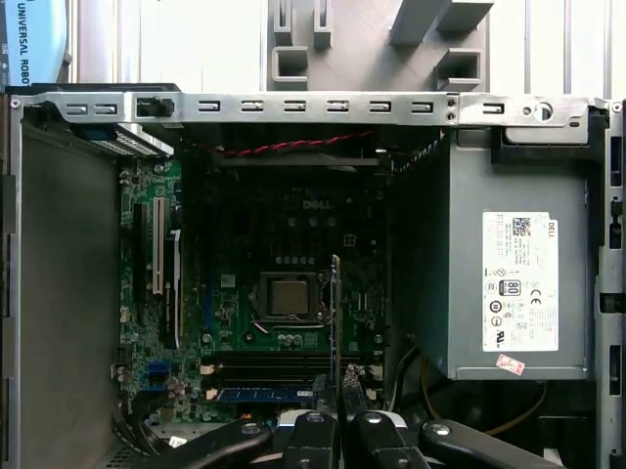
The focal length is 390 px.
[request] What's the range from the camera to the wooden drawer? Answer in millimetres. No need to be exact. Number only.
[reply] wooden drawer not found
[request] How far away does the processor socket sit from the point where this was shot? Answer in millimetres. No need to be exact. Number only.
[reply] 350
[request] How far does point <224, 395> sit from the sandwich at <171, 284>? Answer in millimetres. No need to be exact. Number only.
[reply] not in the image
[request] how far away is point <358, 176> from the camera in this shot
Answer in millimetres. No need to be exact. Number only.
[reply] 306
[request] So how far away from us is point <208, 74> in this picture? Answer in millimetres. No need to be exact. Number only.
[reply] 367
